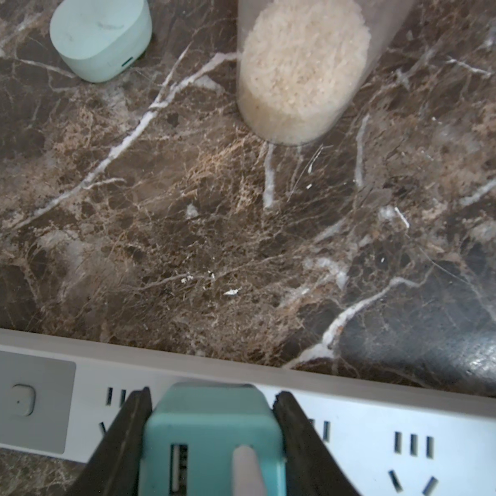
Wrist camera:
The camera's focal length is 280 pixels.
Input: After a horizontal flip of the picture, would the power strip sit further to the right or left than the teal adapter?
A: right
B: left
Output: B
Input: To put the teal adapter on the opposite side of the rice jar in the camera's view, should it be moved right or left?
A: left
B: right
Output: B
Input: Turn the picture upside down. Is the rice jar now to the right or left of the power strip?
A: left
B: right
Output: B
